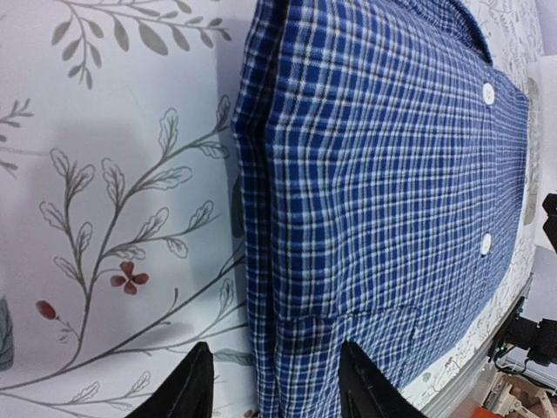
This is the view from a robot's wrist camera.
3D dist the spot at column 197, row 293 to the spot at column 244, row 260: 0.02 metres
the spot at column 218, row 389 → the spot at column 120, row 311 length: 0.06 metres
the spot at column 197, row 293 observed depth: 0.10 metres
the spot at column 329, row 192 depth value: 0.09 metres
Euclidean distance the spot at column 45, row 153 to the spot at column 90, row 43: 0.04 metres
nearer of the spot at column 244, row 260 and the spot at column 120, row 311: the spot at column 120, row 311
